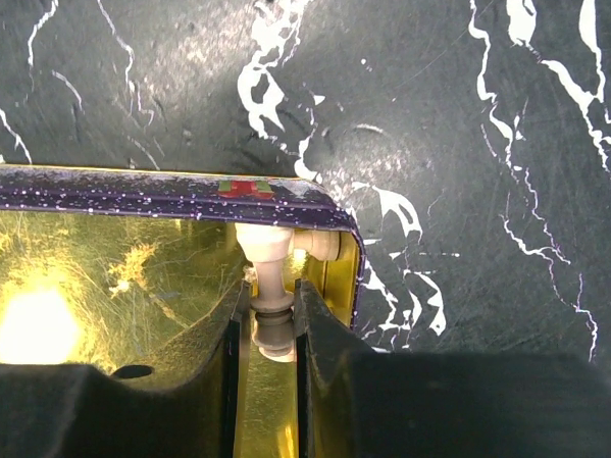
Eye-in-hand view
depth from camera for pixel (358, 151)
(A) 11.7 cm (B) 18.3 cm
(B)
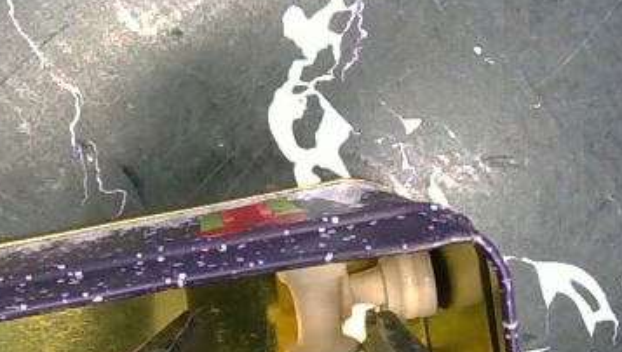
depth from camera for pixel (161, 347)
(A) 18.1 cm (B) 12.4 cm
(B)
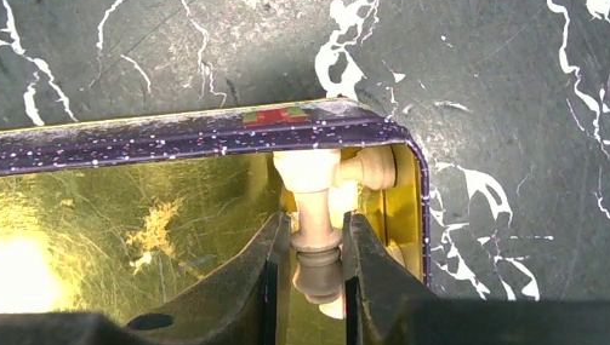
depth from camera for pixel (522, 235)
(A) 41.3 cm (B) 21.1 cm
(B)
